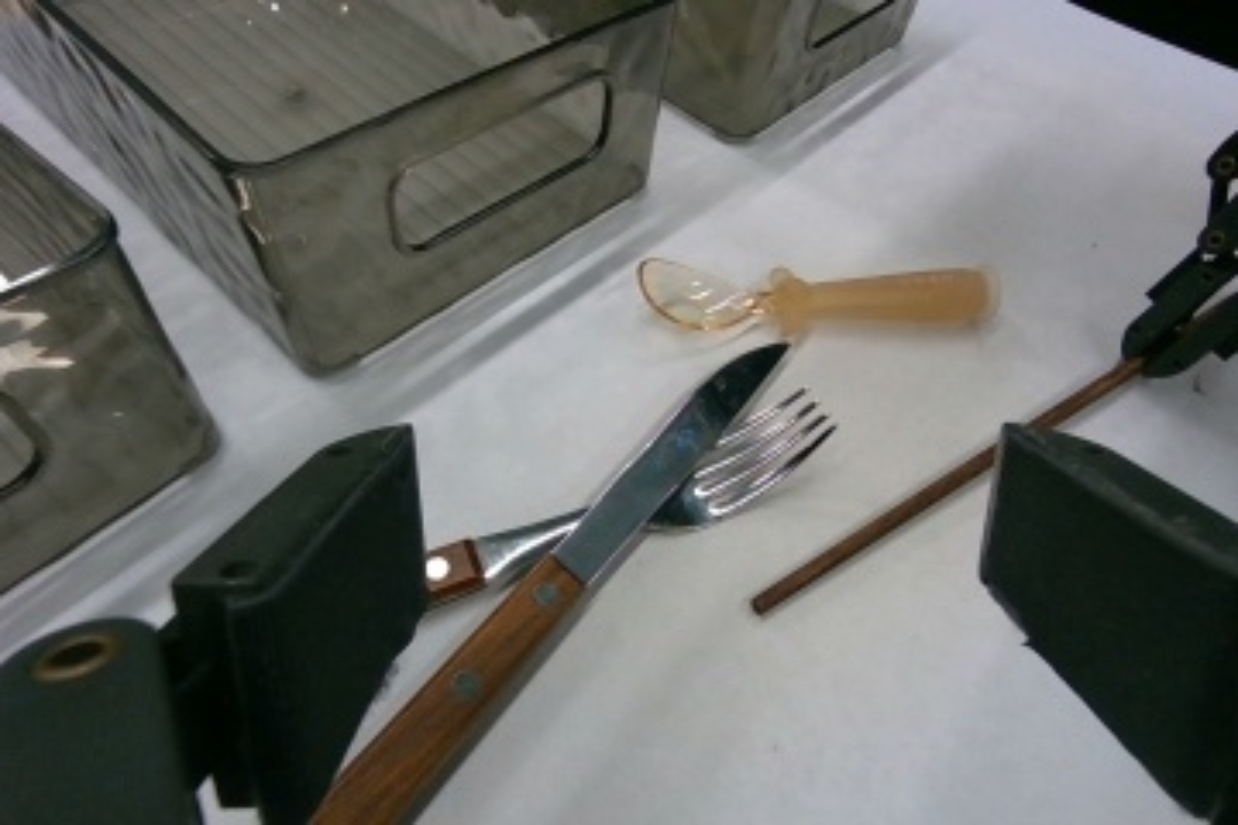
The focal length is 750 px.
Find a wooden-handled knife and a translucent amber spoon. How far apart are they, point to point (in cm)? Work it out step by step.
Wooden-handled knife: at (606, 551), depth ≈ 19.4 cm
Translucent amber spoon: at (813, 297), depth ≈ 25.4 cm
Difference in the image plane ≈ 10.1 cm
Depth difference = 25.4 - 19.4 = 6.0 cm
Distance = sqrt(difference in the image plane^2 + depth difference^2) = sqrt(10.1^2 + 6.0^2) = 11.7 cm
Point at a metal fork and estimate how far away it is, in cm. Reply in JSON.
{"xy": [727, 469], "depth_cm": 22.0}
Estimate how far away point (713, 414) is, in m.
0.23
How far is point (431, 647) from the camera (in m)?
0.18
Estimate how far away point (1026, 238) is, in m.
0.30
